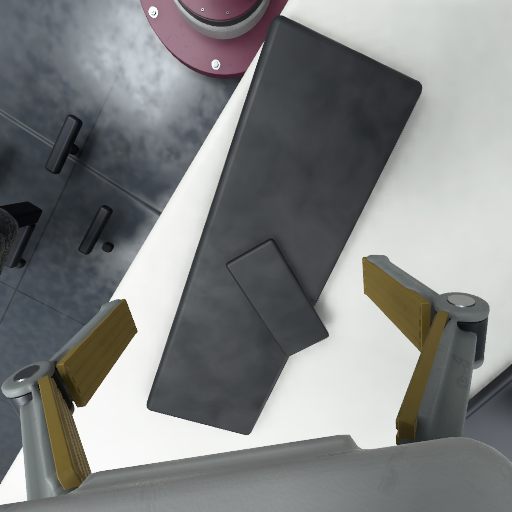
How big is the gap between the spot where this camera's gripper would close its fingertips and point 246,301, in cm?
12.3

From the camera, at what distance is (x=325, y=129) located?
239mm

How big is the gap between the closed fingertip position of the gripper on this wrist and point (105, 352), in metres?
0.081

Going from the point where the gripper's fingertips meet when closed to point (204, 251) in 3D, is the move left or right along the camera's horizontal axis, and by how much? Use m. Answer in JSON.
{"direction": "left", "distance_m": 0.045}

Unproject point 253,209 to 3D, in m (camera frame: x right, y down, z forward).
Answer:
(-0.002, -0.044, 0.260)

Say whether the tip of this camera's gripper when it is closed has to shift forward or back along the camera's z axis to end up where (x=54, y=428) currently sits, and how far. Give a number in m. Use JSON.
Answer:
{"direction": "back", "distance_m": 0.088}

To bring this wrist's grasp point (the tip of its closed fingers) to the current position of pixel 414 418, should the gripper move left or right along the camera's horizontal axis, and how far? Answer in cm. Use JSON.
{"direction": "right", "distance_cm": 4.4}

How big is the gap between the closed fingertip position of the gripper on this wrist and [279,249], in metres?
0.106

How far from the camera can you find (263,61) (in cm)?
22.3

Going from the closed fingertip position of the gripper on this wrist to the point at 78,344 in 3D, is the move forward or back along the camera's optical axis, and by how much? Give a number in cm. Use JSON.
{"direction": "back", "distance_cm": 4.4}

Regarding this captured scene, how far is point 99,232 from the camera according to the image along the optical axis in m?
0.963

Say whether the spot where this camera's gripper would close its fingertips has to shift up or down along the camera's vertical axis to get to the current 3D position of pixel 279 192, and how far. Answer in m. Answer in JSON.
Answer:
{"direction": "up", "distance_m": 0.083}

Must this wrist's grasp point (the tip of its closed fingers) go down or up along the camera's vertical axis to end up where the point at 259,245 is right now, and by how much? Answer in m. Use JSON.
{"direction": "up", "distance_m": 0.034}

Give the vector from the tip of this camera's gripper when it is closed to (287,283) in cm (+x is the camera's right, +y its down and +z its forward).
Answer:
(3.8, 0.3, 10.6)

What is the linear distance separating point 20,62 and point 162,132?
1.528 ft

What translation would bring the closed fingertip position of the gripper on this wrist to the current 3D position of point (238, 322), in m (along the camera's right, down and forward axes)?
(-0.013, 0.048, 0.129)

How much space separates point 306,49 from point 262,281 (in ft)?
0.660

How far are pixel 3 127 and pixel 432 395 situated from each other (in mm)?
1316

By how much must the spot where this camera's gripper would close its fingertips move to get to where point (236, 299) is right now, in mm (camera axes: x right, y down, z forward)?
(-14, 22, 120)

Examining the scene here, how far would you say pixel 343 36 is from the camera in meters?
0.233
